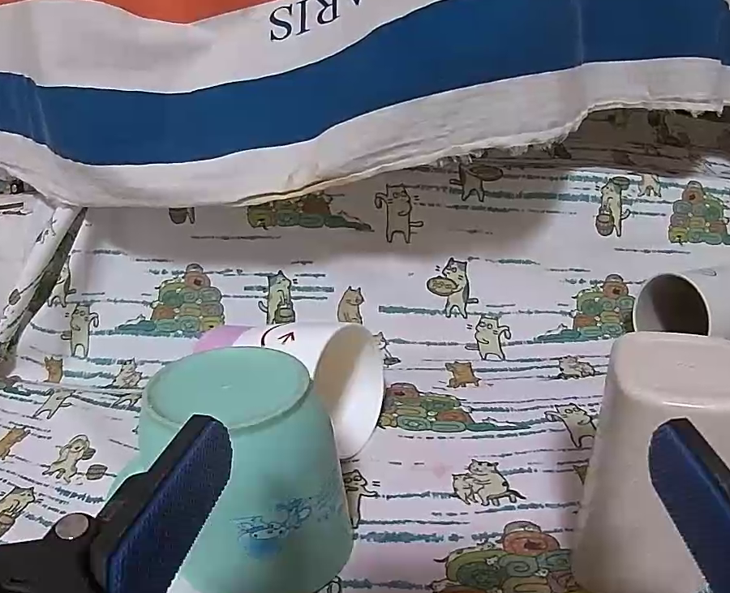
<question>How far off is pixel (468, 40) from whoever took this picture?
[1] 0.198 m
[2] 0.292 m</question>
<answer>2</answer>
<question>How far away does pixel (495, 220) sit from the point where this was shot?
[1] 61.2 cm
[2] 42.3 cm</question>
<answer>2</answer>
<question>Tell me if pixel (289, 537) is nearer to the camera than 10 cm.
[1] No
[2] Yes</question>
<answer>1</answer>
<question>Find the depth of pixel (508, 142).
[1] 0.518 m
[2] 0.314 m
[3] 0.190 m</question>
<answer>2</answer>
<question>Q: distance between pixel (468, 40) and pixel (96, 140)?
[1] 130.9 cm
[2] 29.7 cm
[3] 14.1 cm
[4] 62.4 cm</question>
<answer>2</answer>
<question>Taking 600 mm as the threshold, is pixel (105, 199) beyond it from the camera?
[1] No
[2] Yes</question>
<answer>1</answer>
